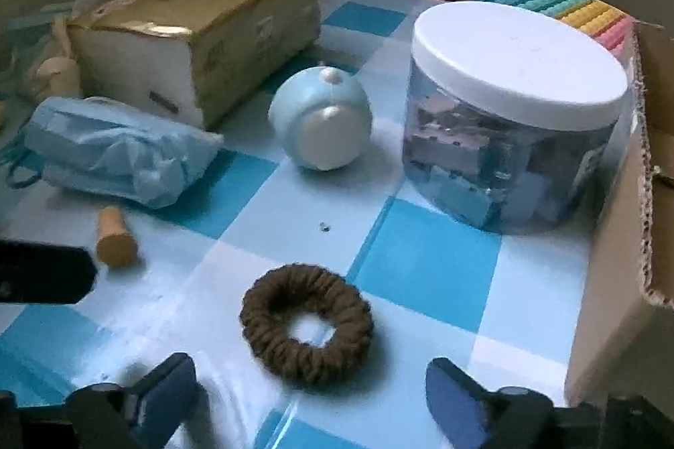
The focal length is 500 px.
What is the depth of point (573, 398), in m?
0.152
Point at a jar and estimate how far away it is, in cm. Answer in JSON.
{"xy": [514, 97], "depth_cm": 16.5}
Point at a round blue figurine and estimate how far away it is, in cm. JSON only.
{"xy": [320, 112], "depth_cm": 20.7}
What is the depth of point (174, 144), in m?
0.209
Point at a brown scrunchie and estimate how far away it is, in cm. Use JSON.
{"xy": [287, 291], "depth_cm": 17.9}
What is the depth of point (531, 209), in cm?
20.2
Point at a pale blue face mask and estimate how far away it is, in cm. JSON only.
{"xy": [93, 145], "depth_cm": 20.7}
